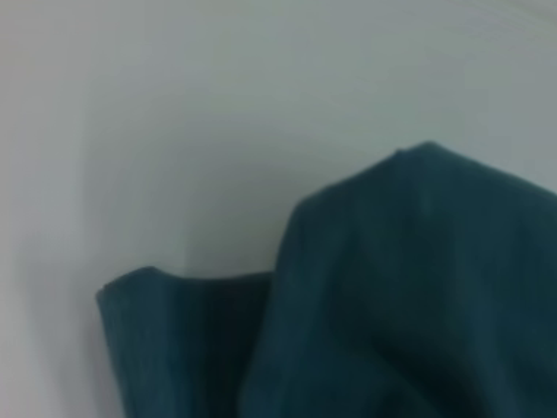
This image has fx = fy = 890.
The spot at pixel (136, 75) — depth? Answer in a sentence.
Along the camera's viewing axis, the spot at pixel (136, 75) is 26.1 centimetres out.
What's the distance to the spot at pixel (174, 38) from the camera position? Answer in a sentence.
By my estimate, the spot at pixel (174, 38) is 27.8 centimetres from the camera.
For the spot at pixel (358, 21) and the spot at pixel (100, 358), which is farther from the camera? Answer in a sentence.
Of the spot at pixel (358, 21) and the spot at pixel (100, 358), the camera is farther from the spot at pixel (358, 21).
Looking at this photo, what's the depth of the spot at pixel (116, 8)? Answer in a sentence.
The spot at pixel (116, 8) appears at a camera distance of 27.2 centimetres.
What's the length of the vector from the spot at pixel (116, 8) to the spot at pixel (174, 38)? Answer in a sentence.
The direct distance between the spot at pixel (116, 8) and the spot at pixel (174, 38) works out to 2.0 centimetres.
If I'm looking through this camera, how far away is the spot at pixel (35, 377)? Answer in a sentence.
By my estimate, the spot at pixel (35, 377) is 19.6 centimetres from the camera.
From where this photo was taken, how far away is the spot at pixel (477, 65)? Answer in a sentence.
The picture puts the spot at pixel (477, 65) at a depth of 35.5 centimetres.
